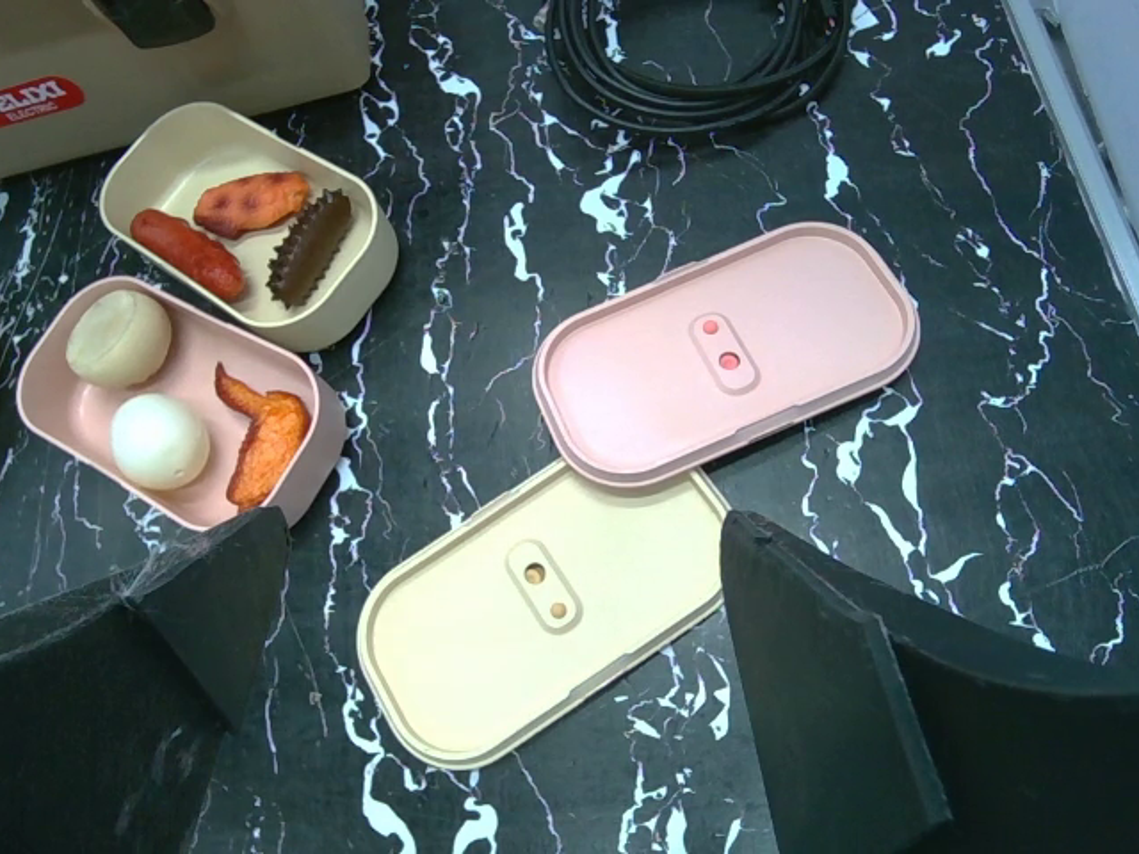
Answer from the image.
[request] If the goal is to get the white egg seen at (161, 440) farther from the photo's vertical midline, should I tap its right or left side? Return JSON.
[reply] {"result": "right"}
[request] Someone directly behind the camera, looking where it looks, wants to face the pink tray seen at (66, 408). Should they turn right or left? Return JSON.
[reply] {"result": "left"}
